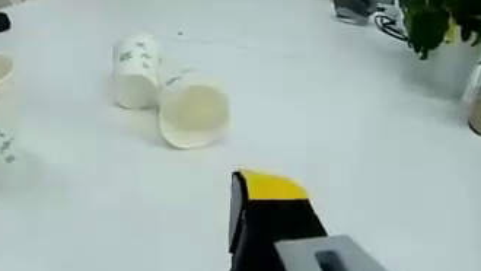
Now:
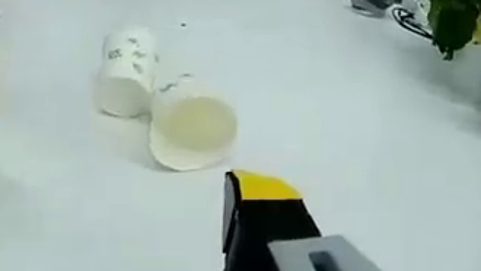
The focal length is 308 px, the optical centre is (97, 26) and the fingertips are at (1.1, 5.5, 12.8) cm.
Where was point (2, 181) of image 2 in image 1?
[31, 162]
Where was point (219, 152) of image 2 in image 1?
[216, 131]
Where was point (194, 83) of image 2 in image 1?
[195, 76]
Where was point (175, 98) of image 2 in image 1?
[180, 88]
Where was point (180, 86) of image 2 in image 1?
[182, 79]
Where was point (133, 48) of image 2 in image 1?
[141, 51]
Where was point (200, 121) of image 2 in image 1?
[200, 107]
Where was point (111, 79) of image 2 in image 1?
[124, 76]
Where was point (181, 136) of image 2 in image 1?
[185, 120]
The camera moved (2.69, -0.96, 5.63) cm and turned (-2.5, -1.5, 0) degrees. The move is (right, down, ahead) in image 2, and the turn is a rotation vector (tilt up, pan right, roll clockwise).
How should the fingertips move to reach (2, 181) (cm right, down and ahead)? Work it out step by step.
In image 1: (31, 162)
Lens distortion: too large to triangulate
Estimated depth ≈ 22.9 cm
Right of the camera ≈ -8.1 cm
Down from the camera ≈ 13.2 cm
Offset = (right, down, depth) - fingertips = (-8.1, 13.2, 22.9) - (1.1, 5.5, 12.8) = (-9.2, 7.7, 10.1) cm
Between the fingers? no
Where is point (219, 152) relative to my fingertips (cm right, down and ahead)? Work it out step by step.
In image 1: (216, 131)
Lens distortion: significant, but it mostly cancels in the depth
With the camera's turn undone = (216, 131) rotated by (2.5, 1.5, 0) degrees = (224, 117)
Parallax in y = 117 - 152 = -35 px
Pixels from centre = 117 - 26 = 91 px
Depth = (focal length × move down - pixels from centre × move ahead) / parallax = (308 × (-0.96) - 91 × 5.63) / (-35) = (-295.68 - 512.33) / (-35) = -808.01 / (-35) = 23.1 cm
Right of the camera ≈ 10.3 cm
Down from the camera ≈ 10.7 cm
Offset = (right, down, depth) - fingertips = (10.3, 10.7, 23.1) - (1.1, 5.5, 12.8) = (9.2, 5.2, 10.3) cm
Between the fingers? no
